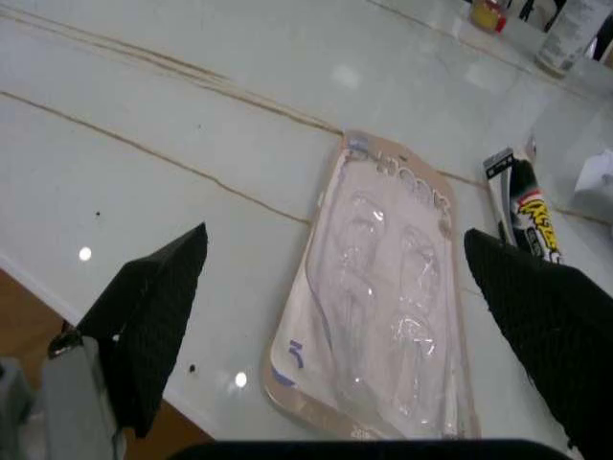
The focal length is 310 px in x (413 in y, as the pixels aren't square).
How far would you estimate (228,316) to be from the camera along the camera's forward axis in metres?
0.171

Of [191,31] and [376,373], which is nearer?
[376,373]

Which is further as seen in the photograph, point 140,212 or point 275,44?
point 275,44

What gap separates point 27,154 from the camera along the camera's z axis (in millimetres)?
191

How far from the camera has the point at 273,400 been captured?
0.153 meters

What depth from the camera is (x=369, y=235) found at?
216 millimetres

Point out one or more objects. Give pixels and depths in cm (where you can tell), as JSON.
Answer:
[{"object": "black-and-yellow wrapper", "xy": [526, 206], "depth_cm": 25.0}, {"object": "clear blister pack", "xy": [383, 306]}]

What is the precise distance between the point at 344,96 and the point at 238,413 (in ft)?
0.813

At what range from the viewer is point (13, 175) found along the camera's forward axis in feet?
0.598

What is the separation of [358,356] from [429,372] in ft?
0.143

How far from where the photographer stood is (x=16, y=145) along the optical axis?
193 millimetres

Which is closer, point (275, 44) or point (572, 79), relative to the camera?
point (275, 44)

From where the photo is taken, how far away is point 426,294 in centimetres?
20.3

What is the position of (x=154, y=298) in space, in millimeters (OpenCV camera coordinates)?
(-36, 12, 76)

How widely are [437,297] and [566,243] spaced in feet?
0.586

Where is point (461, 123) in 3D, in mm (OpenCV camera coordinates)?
(180, -94, 348)

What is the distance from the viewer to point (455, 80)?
40.3 cm
